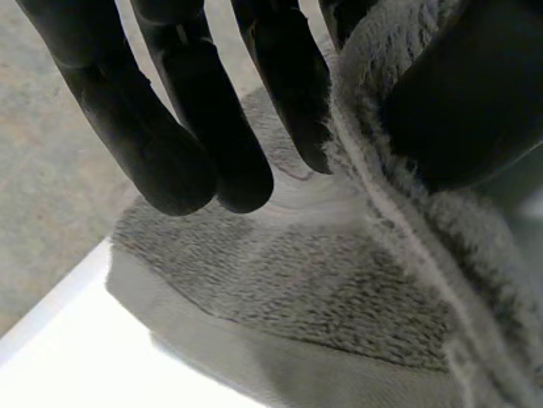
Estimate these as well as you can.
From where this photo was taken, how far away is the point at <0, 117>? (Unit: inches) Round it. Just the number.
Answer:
23
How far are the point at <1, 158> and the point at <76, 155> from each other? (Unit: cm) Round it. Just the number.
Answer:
7
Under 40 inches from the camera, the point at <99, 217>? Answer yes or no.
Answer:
Yes
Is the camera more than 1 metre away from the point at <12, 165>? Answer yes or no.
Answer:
No
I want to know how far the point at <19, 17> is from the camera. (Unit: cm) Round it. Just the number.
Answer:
57
